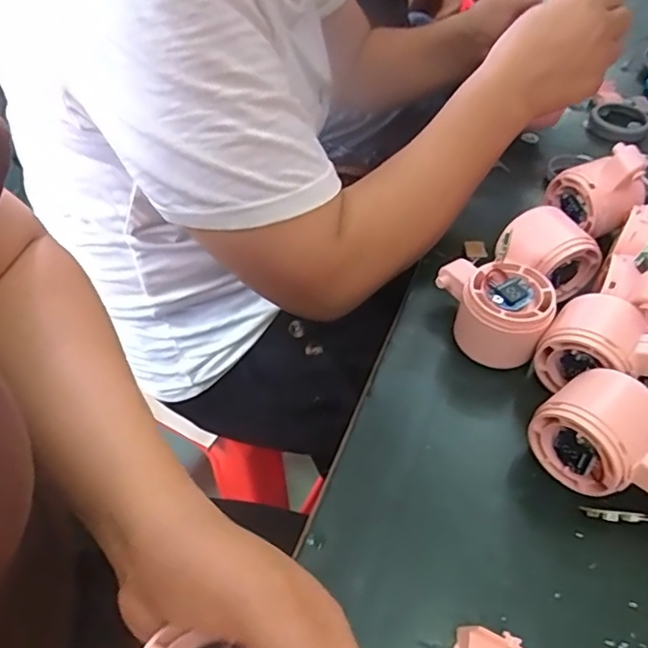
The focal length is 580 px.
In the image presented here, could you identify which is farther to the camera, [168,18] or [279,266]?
[279,266]

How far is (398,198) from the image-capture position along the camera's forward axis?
0.441 m

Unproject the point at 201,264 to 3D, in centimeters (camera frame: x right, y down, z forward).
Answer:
(-11.5, -5.6, 54.9)

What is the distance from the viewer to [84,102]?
0.382 metres

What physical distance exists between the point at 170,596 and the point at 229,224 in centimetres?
24.5

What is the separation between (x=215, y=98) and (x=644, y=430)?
31.1 centimetres

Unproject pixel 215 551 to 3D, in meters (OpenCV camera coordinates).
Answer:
(-0.041, 0.085, 0.215)

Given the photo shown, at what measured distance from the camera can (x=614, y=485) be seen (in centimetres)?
31.4

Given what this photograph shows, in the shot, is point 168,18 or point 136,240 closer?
point 168,18

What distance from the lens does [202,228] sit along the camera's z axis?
40.5 centimetres

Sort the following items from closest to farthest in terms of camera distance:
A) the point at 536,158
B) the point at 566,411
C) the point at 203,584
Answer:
the point at 203,584, the point at 566,411, the point at 536,158

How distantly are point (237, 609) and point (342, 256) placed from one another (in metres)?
0.255

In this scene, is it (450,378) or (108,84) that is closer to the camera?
(108,84)

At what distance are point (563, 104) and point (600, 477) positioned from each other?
285 mm

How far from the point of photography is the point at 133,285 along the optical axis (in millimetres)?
547

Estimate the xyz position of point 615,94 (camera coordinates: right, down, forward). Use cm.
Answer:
(30.6, -24.1, 62.7)

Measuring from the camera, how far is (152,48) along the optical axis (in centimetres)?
34.3

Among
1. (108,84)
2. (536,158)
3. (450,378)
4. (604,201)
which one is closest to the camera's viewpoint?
(108,84)

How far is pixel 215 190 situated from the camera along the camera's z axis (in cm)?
38.0

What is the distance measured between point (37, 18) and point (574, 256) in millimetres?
386

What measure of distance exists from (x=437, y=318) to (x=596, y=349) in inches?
4.58

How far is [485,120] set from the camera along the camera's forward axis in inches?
17.86

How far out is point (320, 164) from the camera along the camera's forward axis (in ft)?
1.309
